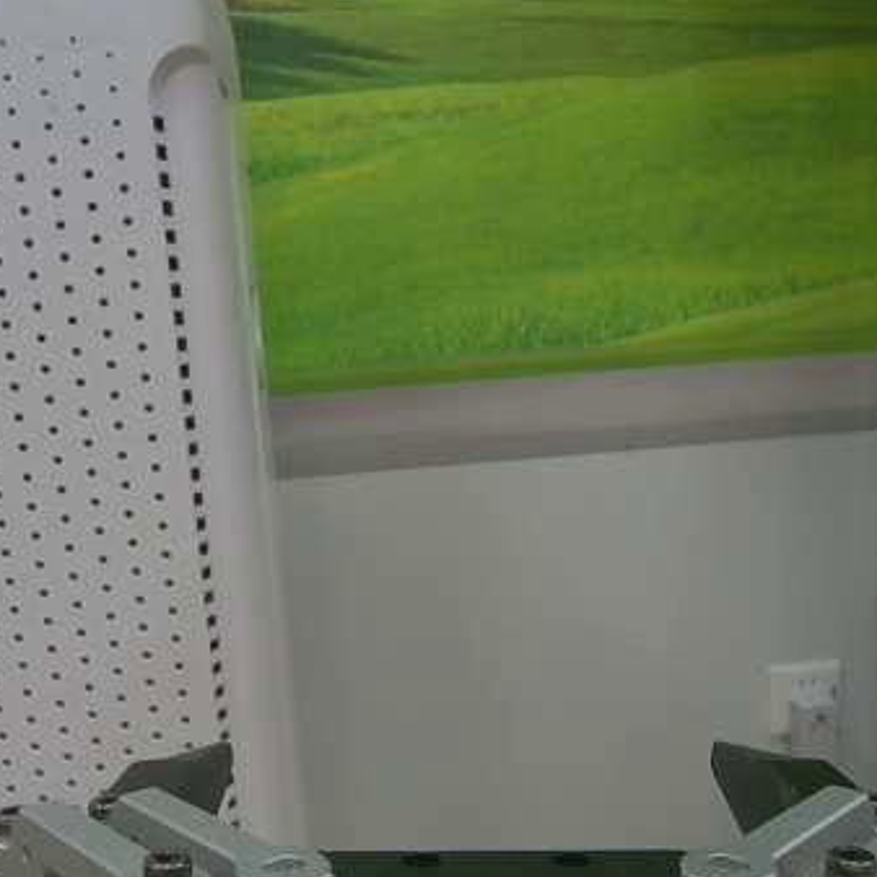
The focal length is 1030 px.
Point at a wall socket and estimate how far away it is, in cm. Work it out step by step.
Location: (808, 688)
Opposite edges: (769, 710), (841, 710)
Apparent size = 841 - 769 = 72 px
Actual size ≈ 7.6 cm
Depth = focal length * actual size / apparent size = 1030 * 7.6 / 72 = 108.7 cm
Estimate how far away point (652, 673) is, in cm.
113.1
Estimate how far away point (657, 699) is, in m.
1.138
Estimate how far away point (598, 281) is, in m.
1.036
